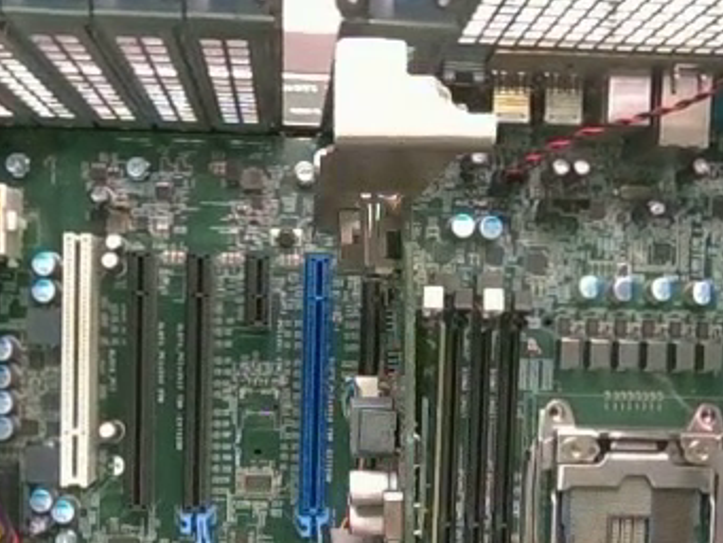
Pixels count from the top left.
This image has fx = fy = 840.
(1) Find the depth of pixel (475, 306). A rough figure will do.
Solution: 29 cm
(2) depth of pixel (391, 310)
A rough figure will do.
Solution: 30 cm
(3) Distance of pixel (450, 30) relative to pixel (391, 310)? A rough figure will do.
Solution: 12 cm
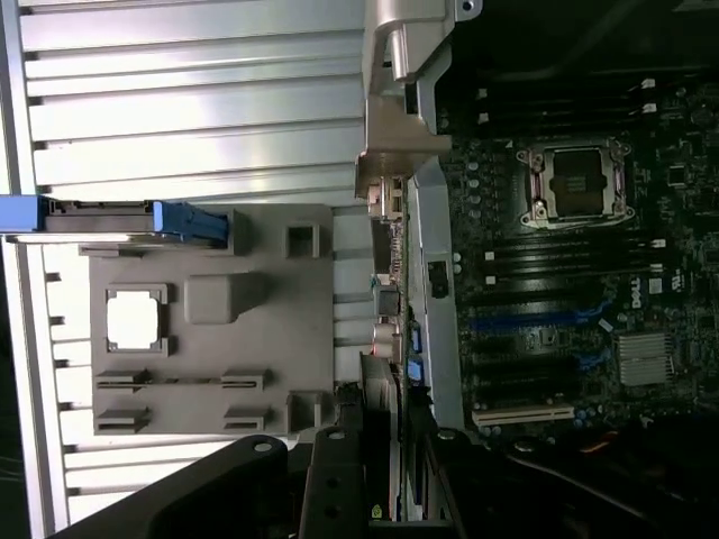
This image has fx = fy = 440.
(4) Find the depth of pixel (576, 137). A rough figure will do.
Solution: 38 cm
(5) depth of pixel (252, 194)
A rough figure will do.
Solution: 40 cm
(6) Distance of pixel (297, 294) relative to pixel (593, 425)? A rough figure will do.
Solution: 29 cm
